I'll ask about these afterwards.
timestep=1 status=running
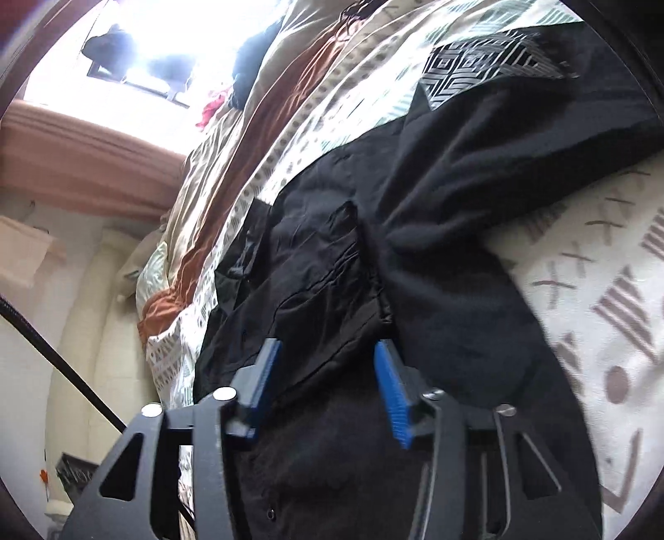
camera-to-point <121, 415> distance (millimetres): 727
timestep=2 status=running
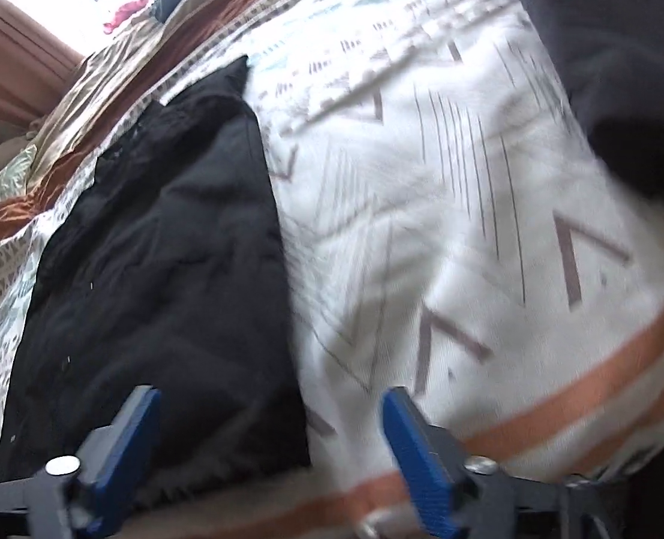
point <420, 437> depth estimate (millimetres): 91
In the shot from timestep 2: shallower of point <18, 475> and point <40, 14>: point <18, 475>
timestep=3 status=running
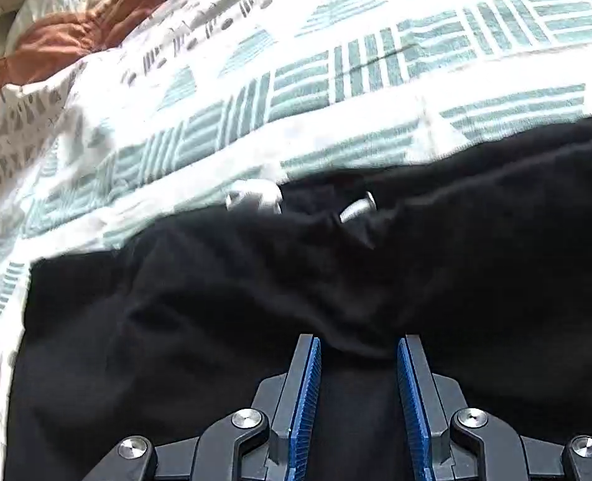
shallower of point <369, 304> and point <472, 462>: point <472, 462>
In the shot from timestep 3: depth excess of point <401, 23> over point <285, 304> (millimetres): 104
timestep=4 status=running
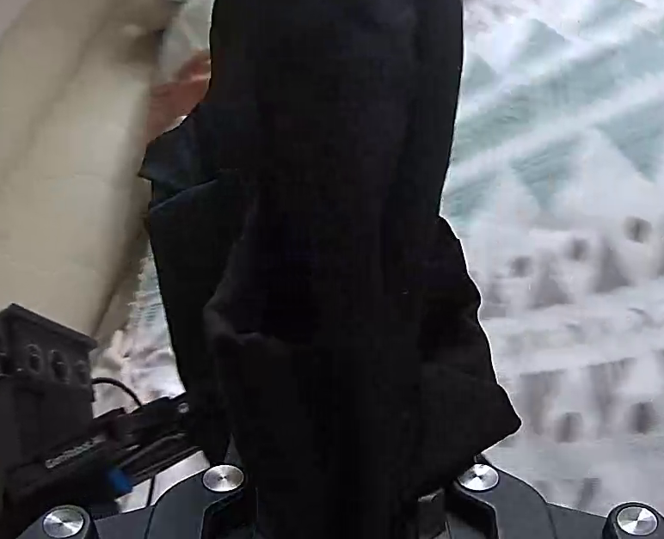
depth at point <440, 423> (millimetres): 95
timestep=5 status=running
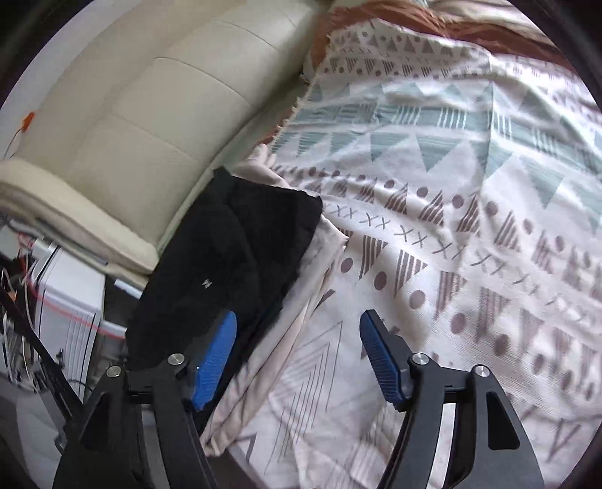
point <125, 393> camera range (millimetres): 54
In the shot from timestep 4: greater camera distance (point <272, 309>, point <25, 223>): point <25, 223>
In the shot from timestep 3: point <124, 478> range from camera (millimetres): 66
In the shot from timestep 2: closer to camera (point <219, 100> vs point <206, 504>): point <206, 504>
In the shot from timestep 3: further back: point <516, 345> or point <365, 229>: point <365, 229>
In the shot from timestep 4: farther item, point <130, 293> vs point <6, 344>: point <130, 293>
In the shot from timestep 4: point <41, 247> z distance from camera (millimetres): 1096
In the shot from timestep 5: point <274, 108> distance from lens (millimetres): 529
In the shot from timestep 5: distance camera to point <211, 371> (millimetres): 81
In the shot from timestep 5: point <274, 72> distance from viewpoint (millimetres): 477
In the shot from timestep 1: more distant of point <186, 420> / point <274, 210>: point <274, 210>
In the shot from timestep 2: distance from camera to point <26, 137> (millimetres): 1281
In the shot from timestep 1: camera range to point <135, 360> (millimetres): 928
